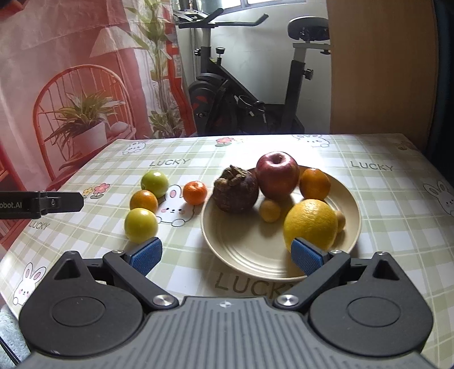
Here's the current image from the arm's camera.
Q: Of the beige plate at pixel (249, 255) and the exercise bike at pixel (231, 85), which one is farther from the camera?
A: The exercise bike.
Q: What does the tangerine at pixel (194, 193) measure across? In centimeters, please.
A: 3.6cm.
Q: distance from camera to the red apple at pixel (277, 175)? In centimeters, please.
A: 25.3cm.
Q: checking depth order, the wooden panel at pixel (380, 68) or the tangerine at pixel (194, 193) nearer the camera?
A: The tangerine.
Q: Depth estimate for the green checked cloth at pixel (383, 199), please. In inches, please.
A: 9.9in.
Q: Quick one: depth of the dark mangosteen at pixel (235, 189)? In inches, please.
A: 9.8in.
